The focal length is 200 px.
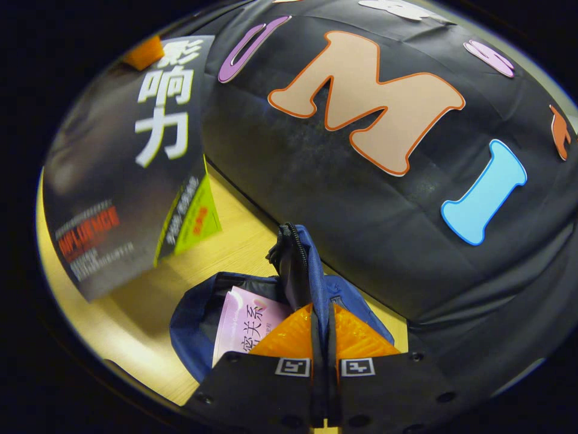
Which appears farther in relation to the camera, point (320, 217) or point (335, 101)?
point (320, 217)

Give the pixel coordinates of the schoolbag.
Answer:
(204,325)

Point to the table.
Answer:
[138, 337]

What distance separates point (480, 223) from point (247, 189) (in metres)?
0.71

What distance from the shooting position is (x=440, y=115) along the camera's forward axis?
0.26 meters

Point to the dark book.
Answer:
(120, 175)

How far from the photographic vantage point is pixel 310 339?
87 mm

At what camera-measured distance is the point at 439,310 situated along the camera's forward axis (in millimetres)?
440

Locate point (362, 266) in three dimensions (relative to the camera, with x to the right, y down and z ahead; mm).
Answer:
(212, 164, 519)

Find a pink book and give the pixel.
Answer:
(243, 325)

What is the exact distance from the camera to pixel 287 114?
0.41 metres

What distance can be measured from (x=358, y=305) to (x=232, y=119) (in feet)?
2.21

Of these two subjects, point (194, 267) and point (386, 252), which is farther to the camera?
point (386, 252)

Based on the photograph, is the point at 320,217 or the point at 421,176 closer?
the point at 421,176

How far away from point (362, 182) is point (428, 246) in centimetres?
26.2

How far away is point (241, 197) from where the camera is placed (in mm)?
660

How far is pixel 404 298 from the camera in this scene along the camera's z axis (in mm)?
497

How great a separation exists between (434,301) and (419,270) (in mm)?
178

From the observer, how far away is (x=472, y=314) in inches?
13.75

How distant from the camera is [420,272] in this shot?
438mm

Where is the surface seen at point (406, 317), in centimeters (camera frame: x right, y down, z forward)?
(41.3, 42.6, 52.5)
